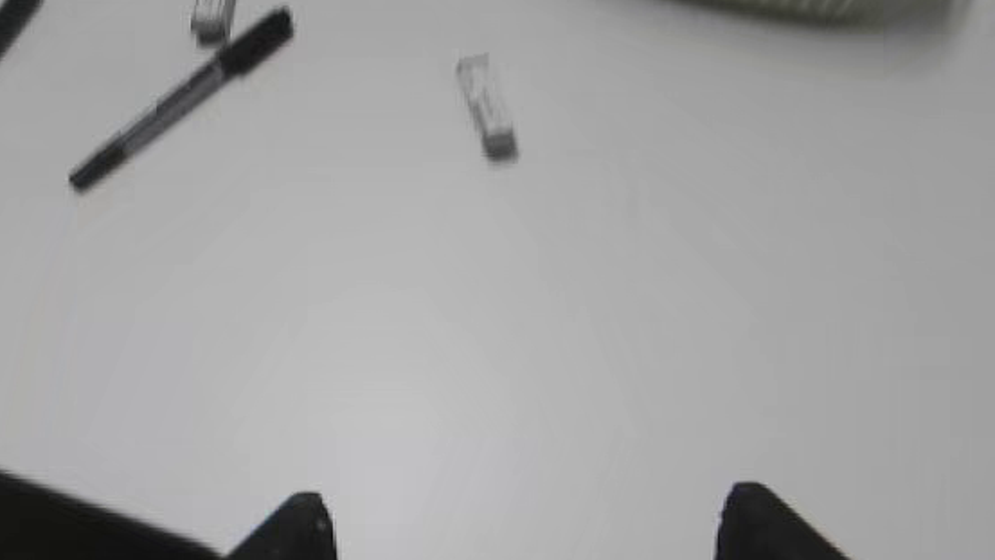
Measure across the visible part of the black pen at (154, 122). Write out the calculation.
True size ≈ 13.5 cm
Endpoints: (72, 185), (291, 18)
Apparent size = √((291 - 72)² + (185 - 18)²) = 275 px
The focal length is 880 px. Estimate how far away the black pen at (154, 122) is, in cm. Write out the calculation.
Depth = focal length · true size / apparent size = 880 · 13.5 / 275 = 43.2 cm
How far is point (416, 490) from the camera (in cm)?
35.1
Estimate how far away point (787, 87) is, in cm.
45.5
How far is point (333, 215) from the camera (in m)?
0.41
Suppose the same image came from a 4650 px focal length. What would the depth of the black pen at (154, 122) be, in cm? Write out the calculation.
Depth = focal length · true size / apparent size = 4650 · 13.5 / 275 = 228.3 cm
